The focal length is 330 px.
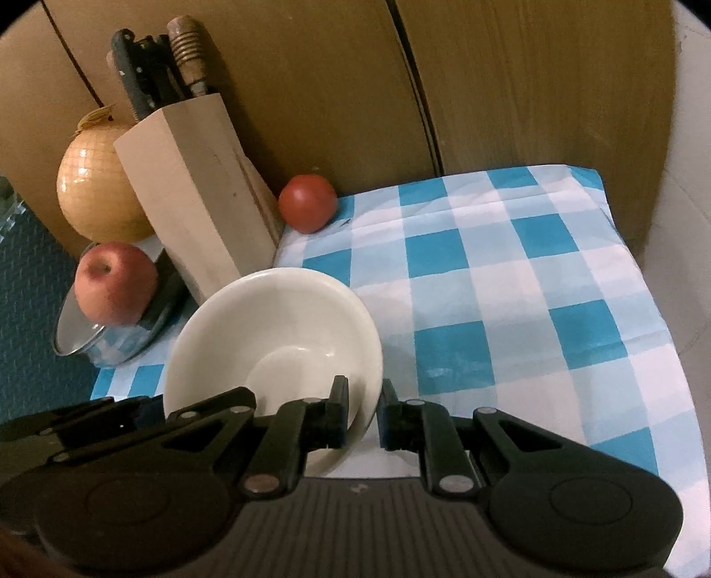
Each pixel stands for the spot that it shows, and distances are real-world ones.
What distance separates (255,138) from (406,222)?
0.207m

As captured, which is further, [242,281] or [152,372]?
[152,372]

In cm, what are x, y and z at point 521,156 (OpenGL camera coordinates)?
(19.9, 18.6, -33.9)

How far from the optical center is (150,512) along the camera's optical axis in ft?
0.133

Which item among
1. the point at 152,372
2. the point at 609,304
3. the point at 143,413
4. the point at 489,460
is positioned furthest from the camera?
the point at 152,372

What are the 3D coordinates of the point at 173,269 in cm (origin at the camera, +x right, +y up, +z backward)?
(-19.0, 4.0, -30.1)

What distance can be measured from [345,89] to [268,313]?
10.73 inches

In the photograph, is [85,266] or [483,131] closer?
[85,266]

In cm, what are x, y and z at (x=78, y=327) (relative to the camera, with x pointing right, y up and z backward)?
(-39.8, -2.7, -34.5)

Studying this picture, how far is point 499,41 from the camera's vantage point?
23.2cm

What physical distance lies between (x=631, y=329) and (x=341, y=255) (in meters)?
0.283

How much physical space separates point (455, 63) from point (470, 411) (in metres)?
0.327

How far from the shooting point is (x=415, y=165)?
37.3 cm

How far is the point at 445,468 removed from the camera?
6.2cm

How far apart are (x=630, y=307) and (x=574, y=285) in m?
0.055

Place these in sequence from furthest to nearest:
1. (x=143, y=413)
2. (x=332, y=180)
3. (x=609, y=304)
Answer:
(x=332, y=180), (x=609, y=304), (x=143, y=413)

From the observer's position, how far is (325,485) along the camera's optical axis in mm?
56

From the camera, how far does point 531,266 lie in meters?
0.260

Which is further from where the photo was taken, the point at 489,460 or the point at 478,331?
the point at 478,331

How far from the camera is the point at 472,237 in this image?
11.84 inches

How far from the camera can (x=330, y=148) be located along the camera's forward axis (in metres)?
0.361

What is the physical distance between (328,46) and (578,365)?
0.368 metres

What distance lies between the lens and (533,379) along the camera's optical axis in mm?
205
